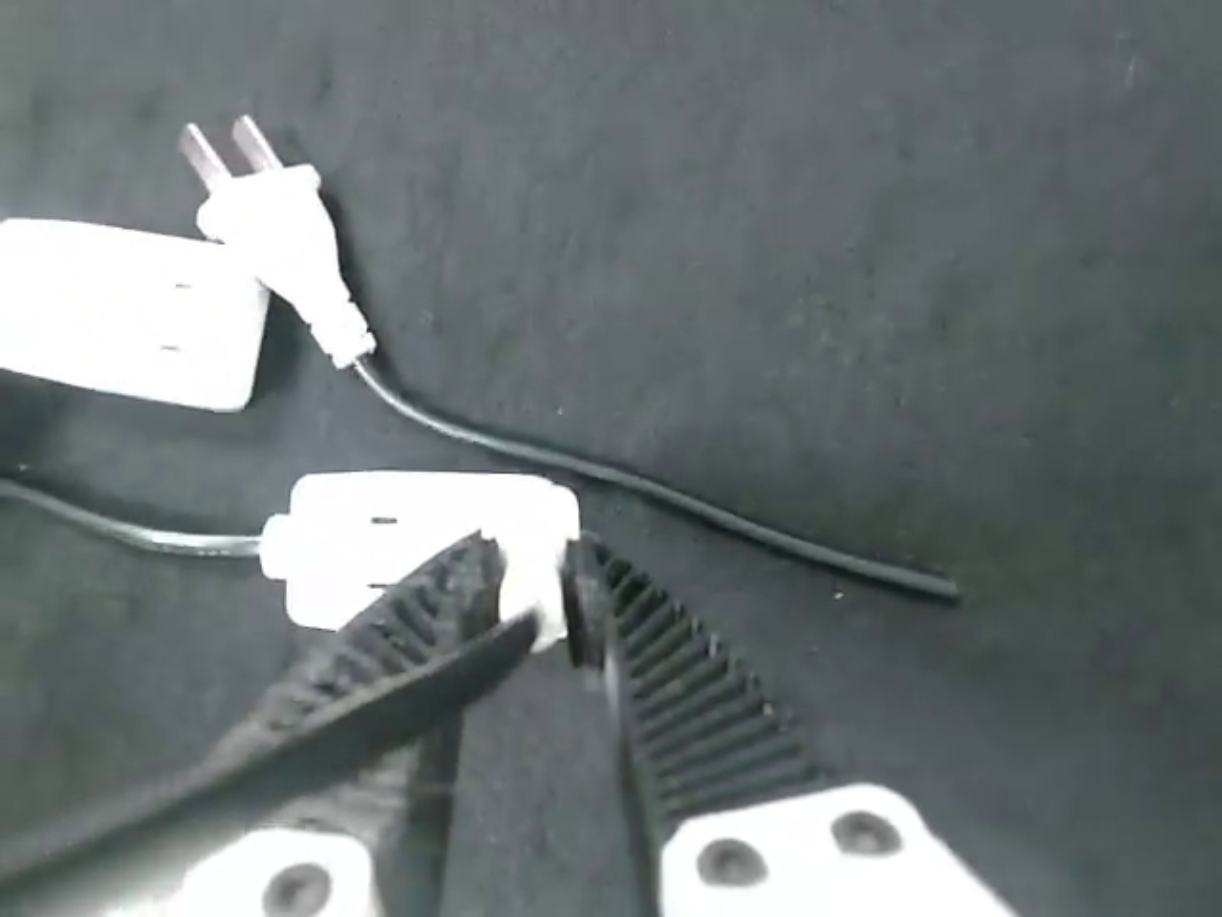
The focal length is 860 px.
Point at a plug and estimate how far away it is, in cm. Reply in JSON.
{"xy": [264, 214], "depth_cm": 17.5}
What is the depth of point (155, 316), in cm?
17.0
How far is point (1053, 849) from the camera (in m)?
0.168
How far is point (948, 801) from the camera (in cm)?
17.0
